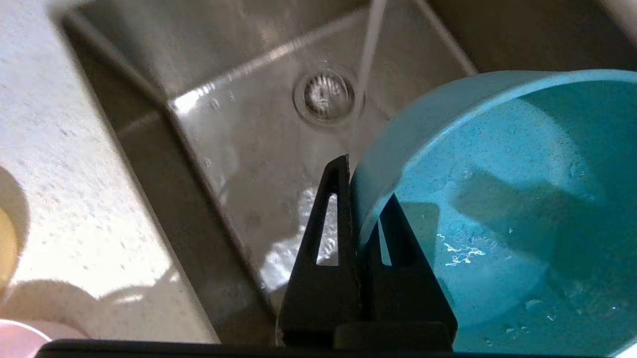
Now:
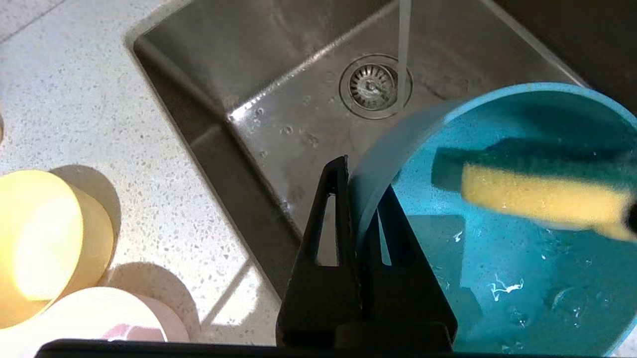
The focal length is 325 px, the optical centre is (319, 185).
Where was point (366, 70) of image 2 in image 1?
[322, 79]
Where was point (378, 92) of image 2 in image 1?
[331, 102]
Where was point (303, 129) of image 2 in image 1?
[251, 130]
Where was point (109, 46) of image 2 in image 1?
[26, 12]
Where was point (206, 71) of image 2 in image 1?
[150, 56]
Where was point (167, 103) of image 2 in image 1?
[100, 95]
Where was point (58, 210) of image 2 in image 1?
out of view
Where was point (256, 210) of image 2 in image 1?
[193, 218]
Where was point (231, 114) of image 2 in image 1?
[173, 103]
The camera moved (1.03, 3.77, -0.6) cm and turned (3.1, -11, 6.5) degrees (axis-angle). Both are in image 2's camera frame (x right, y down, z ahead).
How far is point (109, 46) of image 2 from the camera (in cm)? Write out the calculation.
Same point in image 1: (26, 12)
Lens distortion: small
Without the rotation = (26, 12) rotated by (-3.1, 11, -6.5) degrees = (115, 81)
Shift in y = 81 − 46 = 35 px
Pixels from centre = 81 − 185 = -104 px
Depth = (focal length × move down − pixels from centre × move ahead) ÷ shift = (325 × 3.77 − (-104) × (-0.6)) ÷ 35 = (1225.25 − 62.4) ÷ 35 = 1162.85 ÷ 35 = 33.2 cm
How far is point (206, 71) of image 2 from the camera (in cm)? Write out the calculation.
Same point in image 1: (150, 56)
Lens distortion: small
Without the rotation = (150, 56) rotated by (-3.1, 11, -6.5) degrees = (214, 100)
Shift in y = 100 − 71 = 29 px
Pixels from centre = 100 − 185 = -85 px
Depth = (focal length × move down − pixels from centre × move ahead) ÷ shift = (325 × 3.77 − (-85) × (-0.6)) ÷ 29 = (1225.25 − 51) ÷ 29 = 1174.25 ÷ 29 = 40.5 cm
